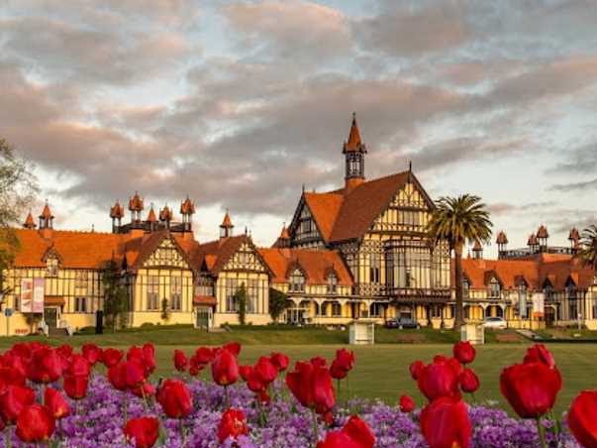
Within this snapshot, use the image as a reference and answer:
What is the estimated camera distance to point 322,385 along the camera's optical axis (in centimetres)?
604

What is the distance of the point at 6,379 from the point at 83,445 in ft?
2.93

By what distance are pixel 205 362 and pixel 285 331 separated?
64158mm

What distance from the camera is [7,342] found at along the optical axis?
5255cm

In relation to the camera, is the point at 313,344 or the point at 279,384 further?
the point at 313,344

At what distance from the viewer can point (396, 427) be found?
8170 millimetres

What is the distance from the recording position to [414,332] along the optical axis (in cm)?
7165

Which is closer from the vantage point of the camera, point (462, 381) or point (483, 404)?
point (462, 381)

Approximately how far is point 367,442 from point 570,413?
1022mm

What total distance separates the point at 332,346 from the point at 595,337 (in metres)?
32.6

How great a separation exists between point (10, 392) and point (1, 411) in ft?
0.58

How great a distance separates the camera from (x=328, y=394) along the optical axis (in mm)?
6110

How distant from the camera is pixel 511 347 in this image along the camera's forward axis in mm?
46508

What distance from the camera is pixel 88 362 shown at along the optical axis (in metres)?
9.39

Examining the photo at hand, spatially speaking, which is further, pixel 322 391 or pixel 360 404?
pixel 360 404

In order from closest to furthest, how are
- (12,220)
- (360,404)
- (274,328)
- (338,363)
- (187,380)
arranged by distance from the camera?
(338,363) → (360,404) → (187,380) → (12,220) → (274,328)

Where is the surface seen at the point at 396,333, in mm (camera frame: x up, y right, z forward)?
(-8883, 7963, 71373)

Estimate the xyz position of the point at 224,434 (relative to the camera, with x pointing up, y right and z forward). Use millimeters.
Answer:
(-1414, -498, 5945)

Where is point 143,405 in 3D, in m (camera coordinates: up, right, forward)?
(-2.01, -1.72, 9.78)

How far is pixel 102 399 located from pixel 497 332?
69644 millimetres

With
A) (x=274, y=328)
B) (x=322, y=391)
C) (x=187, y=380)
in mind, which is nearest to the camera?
(x=322, y=391)

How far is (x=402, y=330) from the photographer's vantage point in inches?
2927

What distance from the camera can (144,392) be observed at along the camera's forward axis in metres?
8.73
